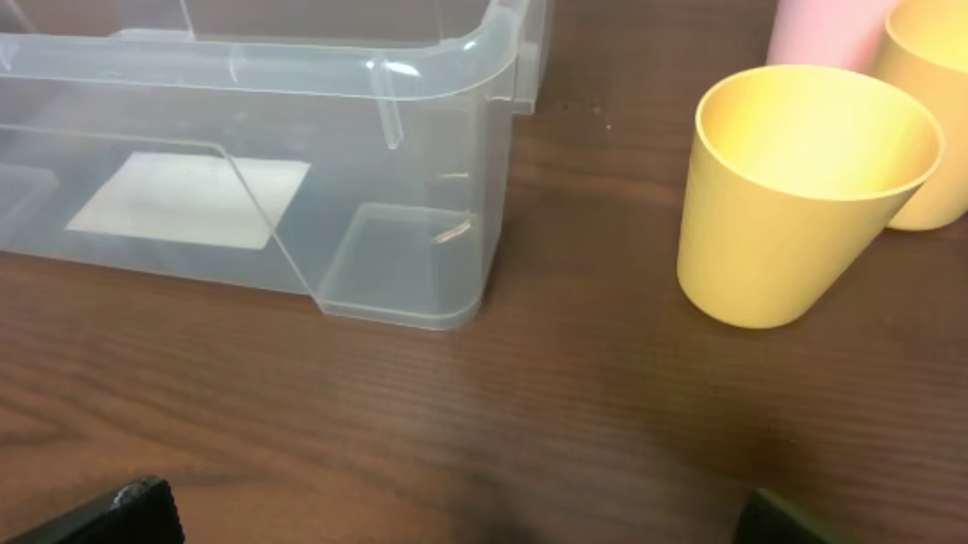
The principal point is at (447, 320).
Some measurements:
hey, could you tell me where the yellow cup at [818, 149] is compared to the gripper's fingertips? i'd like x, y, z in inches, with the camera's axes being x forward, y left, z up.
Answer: 5.1, -5.7, 4.0
